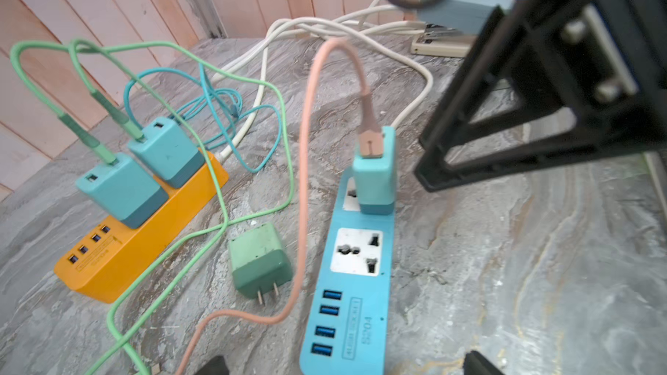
1. Would you say the orange power strip at pixel (125, 253) is less than 43 centimeters from the gripper's fingertips? True or false?
True
2. How far is it, along the gripper's heading, from the fingertips to the loose green adapter at pixel (259, 260)? Measure in centimeters.
About 9 centimeters, forward only.
3. how much to nudge the hand left or right for the loose green adapter at pixel (259, 260)
Measure in centimeters.
6 centimeters left, roughly.
